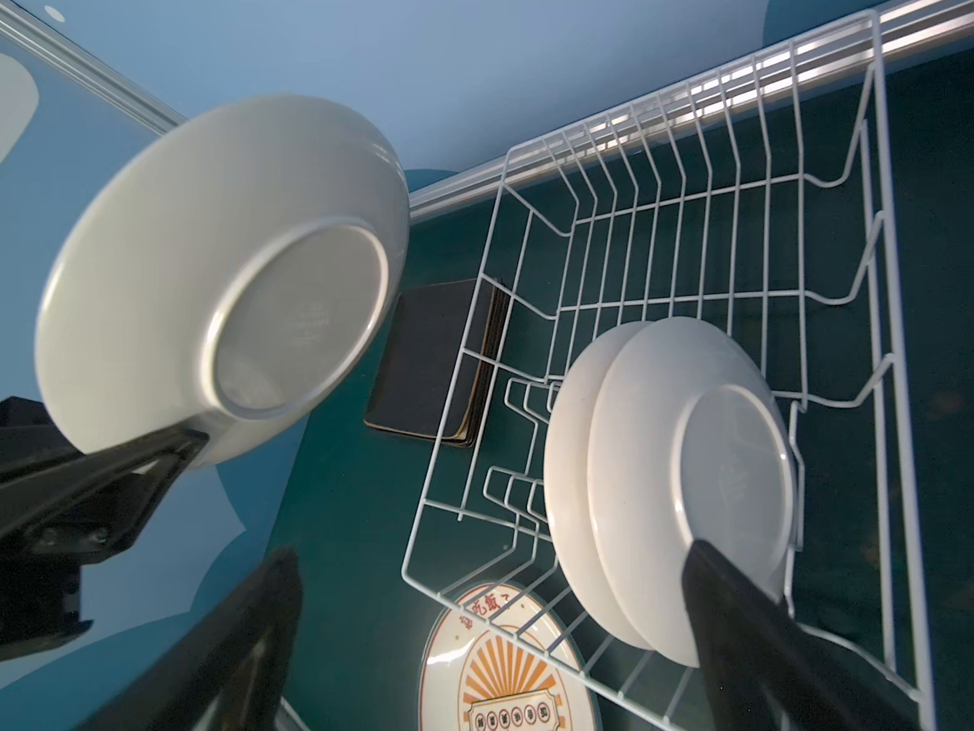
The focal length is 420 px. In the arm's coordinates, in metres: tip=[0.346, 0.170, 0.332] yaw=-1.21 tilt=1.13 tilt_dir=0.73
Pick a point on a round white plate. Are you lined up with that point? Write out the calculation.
Round white plate: at (217, 261)
Going straight down, the gripper lands at: (741, 598)
Error right in the picture ≈ -0.094 m
Error up in the picture ≈ 0.100 m
Picture right, in the arm's axes = (cos(yaw), sin(yaw)) = (cos(-1.21), sin(-1.21)) = (0.353, -0.936)
Picture up, in the arm's axes = (-sin(yaw), cos(yaw)) = (0.936, 0.353)
Move = error right · picture right + error up · picture up = -0.094 · (0.353, -0.936) + 0.100 · (0.936, 0.353) = (0.060, 0.123) m
Target = tip + move = (0.346, 0.170) + (0.060, 0.123) = (0.406, 0.293) m
Length of the move = √(0.060² + 0.123²) = 0.137 m
Lined up (within 0.02 m)? 0.137 ≥ 0.02, so no
